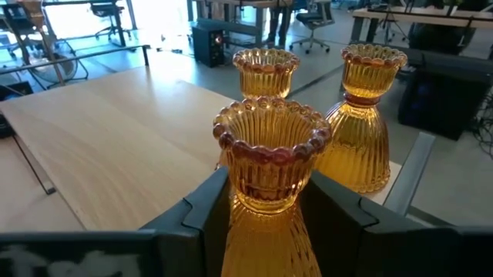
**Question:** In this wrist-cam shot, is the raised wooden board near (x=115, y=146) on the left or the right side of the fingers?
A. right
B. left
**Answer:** B

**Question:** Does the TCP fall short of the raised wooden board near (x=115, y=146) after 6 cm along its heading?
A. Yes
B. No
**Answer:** A

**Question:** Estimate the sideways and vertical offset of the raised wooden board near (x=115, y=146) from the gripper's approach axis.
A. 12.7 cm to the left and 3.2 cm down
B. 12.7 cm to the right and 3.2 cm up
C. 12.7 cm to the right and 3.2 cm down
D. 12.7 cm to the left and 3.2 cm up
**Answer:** A

